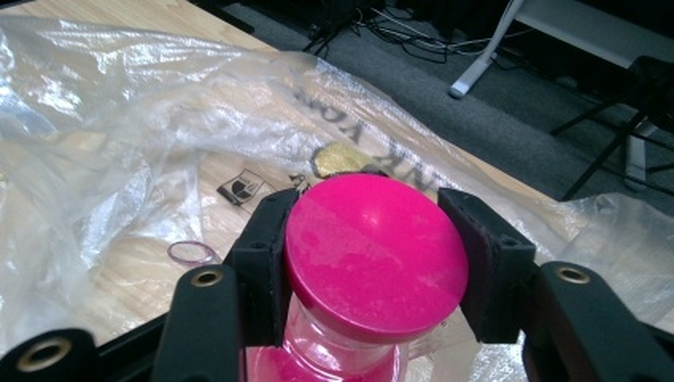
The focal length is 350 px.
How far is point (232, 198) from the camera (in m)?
0.247
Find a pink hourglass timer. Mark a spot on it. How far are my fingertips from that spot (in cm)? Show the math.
Where the fingertips would meet: pixel (363, 211), depth ≈ 11.2 cm
Pink hourglass timer: pixel (377, 263), depth ≈ 7.4 cm
Forward = object depth − fingertip depth = 7.4 − 11.2 = -3.8 cm
Right of the fingertips ≈ 0.0 cm
Down from the fingertips ≈ 0.9 cm
Distance = √(forward² + right² + down²) = √((-3.8)² + 0.0² + 0.9²) = 3.9 cm
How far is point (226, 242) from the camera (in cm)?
22.5
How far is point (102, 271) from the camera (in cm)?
19.7
